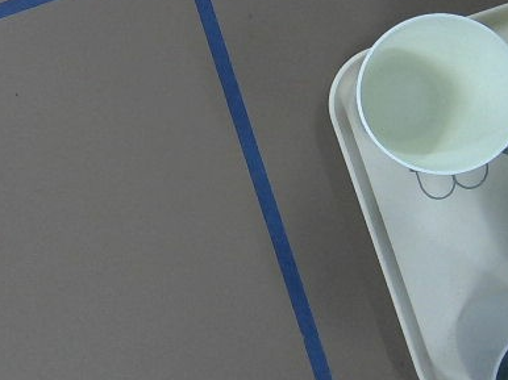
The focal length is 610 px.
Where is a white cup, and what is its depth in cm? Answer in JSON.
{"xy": [440, 83], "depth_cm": 36.5}
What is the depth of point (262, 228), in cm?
37.7
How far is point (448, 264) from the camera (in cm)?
36.3
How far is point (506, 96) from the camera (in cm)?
30.8
